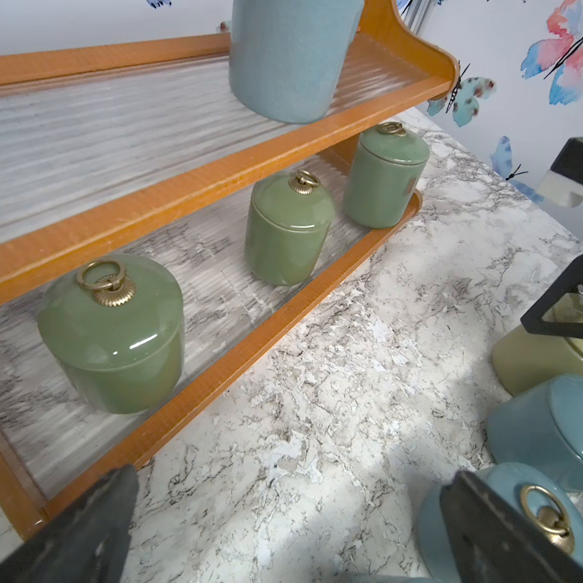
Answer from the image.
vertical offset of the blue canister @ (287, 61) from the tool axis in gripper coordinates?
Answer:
The gripper should go 117 millimeters up.
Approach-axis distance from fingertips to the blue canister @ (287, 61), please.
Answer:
172 millimeters or so.
